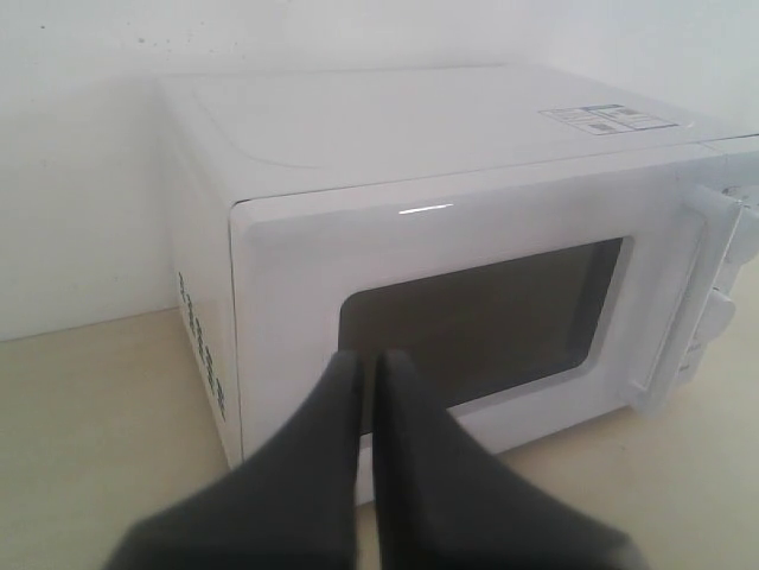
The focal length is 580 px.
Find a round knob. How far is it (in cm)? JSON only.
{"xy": [718, 315], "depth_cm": 46.2}
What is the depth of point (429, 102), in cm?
46.9
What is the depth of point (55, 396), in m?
0.534
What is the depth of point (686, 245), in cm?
40.9
